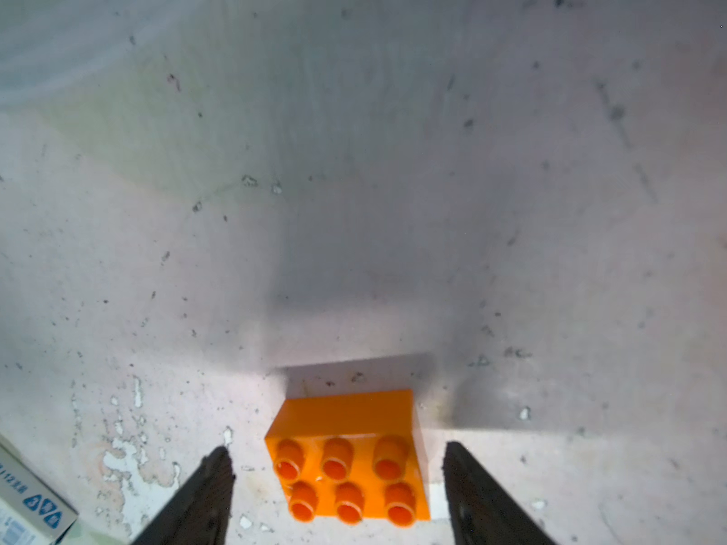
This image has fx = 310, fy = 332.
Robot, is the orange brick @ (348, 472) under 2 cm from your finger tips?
yes
